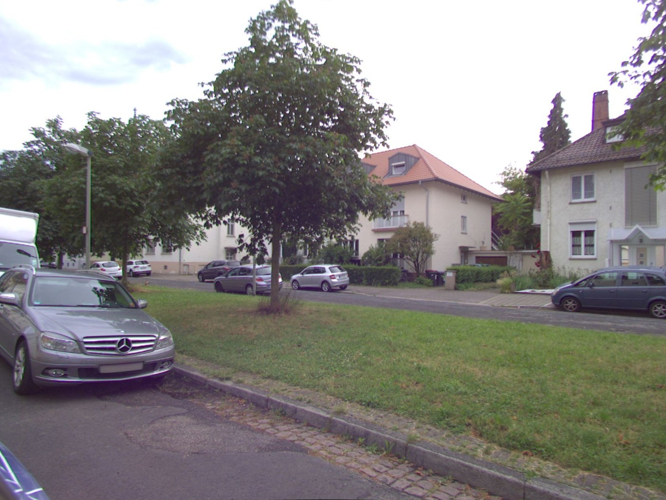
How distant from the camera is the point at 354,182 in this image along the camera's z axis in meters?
9.88

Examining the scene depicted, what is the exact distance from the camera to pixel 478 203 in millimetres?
34407

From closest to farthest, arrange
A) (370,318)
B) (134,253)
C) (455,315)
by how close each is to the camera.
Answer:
(370,318) → (455,315) → (134,253)

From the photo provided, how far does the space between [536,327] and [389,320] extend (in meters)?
3.67

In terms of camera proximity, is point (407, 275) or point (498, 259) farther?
point (498, 259)

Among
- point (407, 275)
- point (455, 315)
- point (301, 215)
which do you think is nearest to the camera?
point (301, 215)

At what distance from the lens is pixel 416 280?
26671 millimetres

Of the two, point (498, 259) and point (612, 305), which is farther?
point (498, 259)

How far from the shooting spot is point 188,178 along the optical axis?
30.4 feet

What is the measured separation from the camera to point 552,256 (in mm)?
23296

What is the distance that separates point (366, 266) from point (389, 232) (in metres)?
2.93

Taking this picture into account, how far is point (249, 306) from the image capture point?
44.6 feet

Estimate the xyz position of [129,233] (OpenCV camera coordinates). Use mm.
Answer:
(-7594, -601, 15432)

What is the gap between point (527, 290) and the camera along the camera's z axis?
2163cm

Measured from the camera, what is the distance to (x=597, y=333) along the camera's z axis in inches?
429

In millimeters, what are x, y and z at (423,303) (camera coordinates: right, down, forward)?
(3992, 2307, 18374)

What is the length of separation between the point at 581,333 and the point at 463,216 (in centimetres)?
2322

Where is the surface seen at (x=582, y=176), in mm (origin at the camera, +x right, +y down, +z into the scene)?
(13500, -3886, 22578)

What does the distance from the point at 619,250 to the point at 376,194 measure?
53.7 feet

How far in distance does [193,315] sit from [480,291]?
1753 cm

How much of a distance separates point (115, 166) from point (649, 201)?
959 inches

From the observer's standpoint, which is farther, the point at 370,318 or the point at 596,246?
the point at 596,246

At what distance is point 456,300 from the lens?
20.2m
